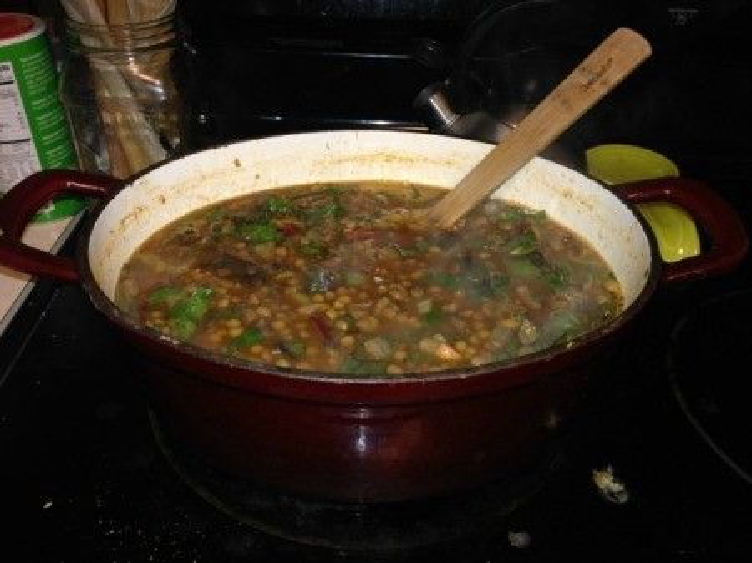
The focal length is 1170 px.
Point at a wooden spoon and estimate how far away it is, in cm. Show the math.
Position in the image: (545, 122)
Edges: (430, 224), (640, 35)
Size in pixels = √((640 - 430)² + (224 - 35)²) = 283 px
Real size ≈ 13.4 cm
Depth = focal length × real size / size in pixels = 1170 × 13.4 / 283 = 55.4 cm
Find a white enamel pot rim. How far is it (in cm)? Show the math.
Position in the image: (358, 166)
Edges: (102, 201), (644, 226)
Size in pixels = √((644 - 102)² + (226 - 201)²) = 543 px
Real size ≈ 29.2 cm
Depth = focal length × real size / size in pixels = 1170 × 29.2 / 543 = 62.9 cm
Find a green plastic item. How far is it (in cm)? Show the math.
Position in the image: (657, 213)
Edges: (607, 144), (696, 254)
Size in pixels = √((696 - 607)² + (254 - 144)²) = 141 px
Real size ≈ 8.2 cm
Depth = focal length × real size / size in pixels = 1170 × 8.2 / 141 = 68.0 cm
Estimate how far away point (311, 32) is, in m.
0.727
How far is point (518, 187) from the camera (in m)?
0.649
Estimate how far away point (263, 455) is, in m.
0.496
